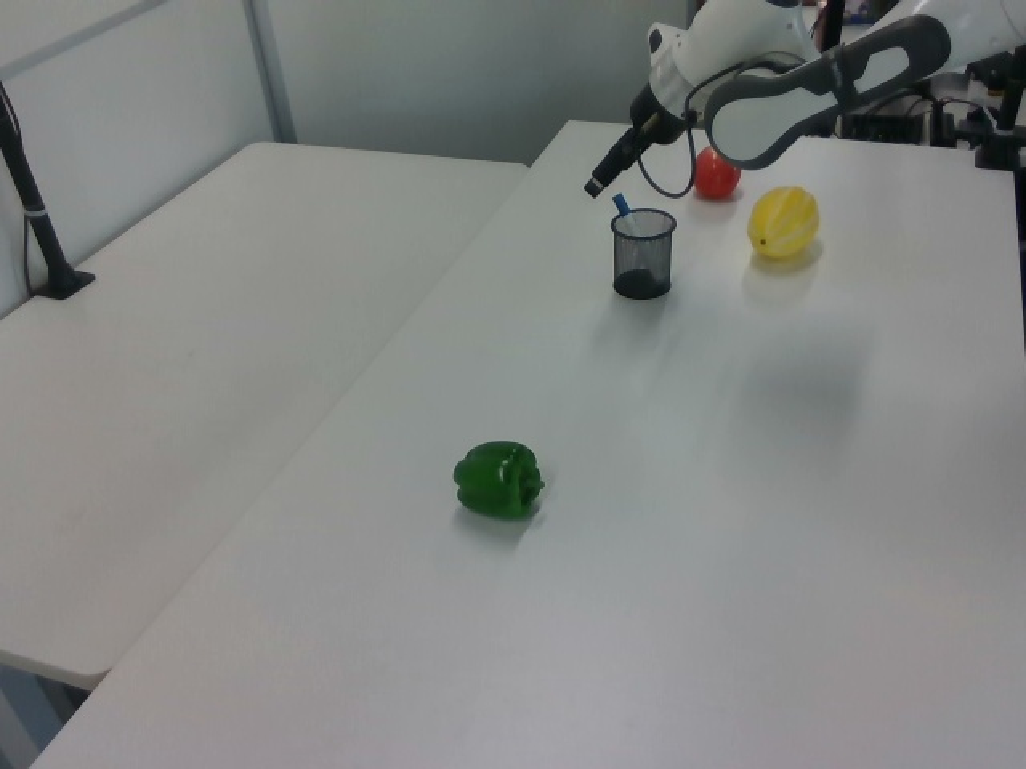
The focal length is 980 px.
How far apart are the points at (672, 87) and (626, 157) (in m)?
0.105
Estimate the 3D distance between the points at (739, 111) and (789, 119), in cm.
5.2
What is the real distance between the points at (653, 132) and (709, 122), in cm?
14.8
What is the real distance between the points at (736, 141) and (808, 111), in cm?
8.0
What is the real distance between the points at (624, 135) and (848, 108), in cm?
33.2
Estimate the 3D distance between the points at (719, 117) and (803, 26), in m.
0.147
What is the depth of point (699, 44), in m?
1.098
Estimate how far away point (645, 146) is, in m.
1.245
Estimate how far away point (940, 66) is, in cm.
93.3
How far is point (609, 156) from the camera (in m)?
1.219
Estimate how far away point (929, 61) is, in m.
0.928
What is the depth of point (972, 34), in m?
0.915
